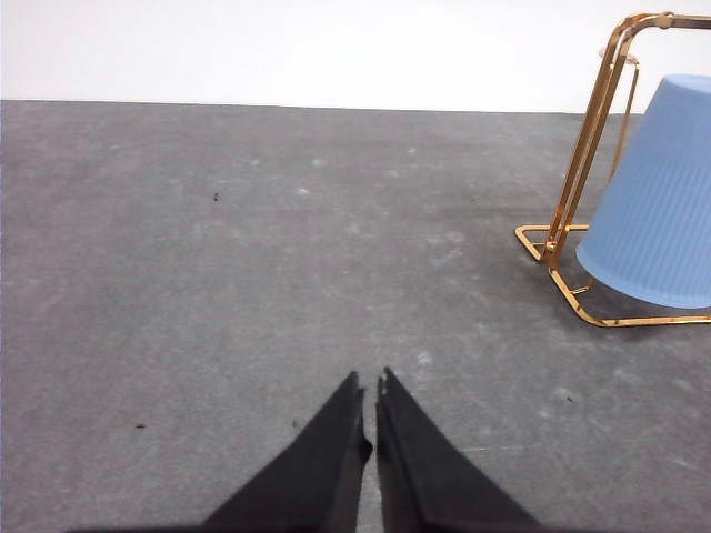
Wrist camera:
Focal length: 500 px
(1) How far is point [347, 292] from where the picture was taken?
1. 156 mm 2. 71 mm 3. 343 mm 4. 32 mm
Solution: 3
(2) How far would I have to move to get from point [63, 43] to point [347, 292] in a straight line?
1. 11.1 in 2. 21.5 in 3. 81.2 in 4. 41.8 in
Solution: 2
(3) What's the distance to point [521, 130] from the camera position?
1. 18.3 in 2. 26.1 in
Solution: 2
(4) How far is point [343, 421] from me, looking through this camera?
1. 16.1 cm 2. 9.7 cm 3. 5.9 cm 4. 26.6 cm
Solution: 2
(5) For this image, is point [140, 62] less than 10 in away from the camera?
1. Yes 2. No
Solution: 2
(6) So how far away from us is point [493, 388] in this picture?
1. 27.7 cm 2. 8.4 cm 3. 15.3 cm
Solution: 1
